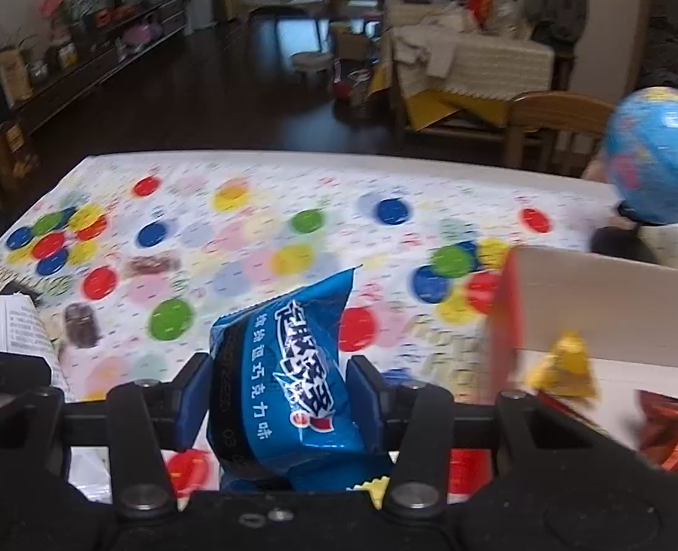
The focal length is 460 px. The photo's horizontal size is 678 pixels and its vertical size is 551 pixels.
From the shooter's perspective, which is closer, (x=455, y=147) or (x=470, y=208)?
(x=470, y=208)

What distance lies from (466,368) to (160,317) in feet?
0.901

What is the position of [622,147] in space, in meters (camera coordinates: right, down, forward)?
(0.274, -0.116, 0.367)

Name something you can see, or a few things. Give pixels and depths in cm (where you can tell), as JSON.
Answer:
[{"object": "yellow pyramid-shaped sweet", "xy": [567, 367], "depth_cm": 32.5}, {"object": "dark red foil wrapper", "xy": [675, 429]}, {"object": "blue crinkly foil snack packet", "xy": [292, 391], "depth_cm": 11.6}]

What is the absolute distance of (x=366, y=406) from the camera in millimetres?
107

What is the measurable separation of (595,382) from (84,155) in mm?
2469

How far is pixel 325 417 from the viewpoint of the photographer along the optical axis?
0.377 feet

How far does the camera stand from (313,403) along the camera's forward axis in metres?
0.116

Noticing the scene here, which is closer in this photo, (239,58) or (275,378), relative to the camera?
(275,378)

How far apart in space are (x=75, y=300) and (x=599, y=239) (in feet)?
1.899

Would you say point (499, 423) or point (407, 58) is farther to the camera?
point (407, 58)

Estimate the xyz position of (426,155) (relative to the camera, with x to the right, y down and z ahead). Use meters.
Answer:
(0.401, -0.534, 2.005)

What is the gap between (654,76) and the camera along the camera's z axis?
252.5 cm

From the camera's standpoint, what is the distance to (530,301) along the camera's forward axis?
13.42 inches

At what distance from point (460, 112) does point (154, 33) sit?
2.769 metres

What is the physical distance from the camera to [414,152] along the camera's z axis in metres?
2.027

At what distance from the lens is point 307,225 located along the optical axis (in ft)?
1.653

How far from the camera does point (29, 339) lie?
7.18 inches
